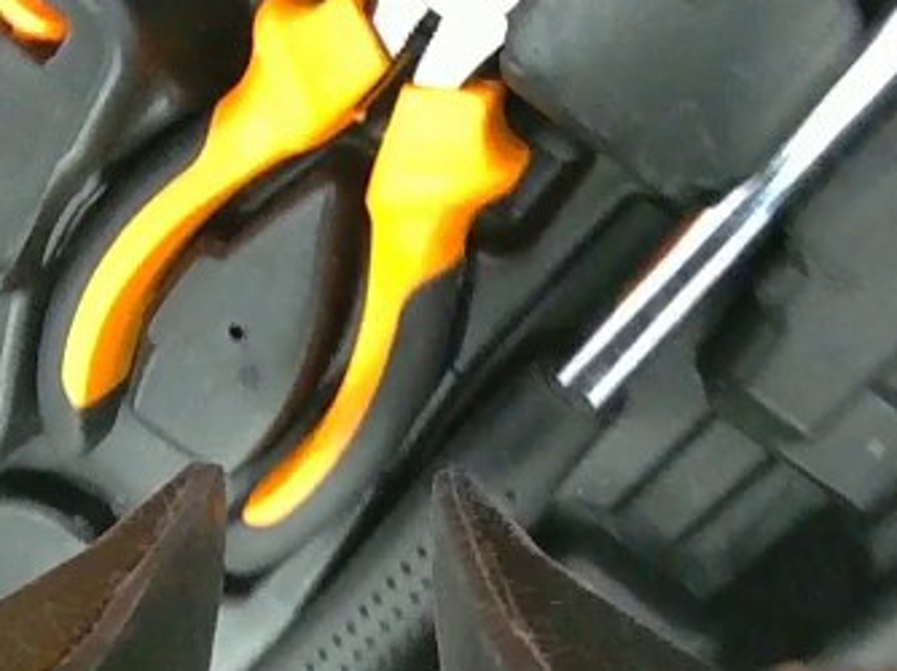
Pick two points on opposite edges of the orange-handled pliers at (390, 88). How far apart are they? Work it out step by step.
Actual size ~ 3.9 cm
Opposite edges: (260, 7), (522, 171)
Apparent size = sqrt((522 - 260)**2 + (171 - 7)**2) = 309 px
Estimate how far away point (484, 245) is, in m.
0.149
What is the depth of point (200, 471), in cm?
14.4
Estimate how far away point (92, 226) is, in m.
0.149
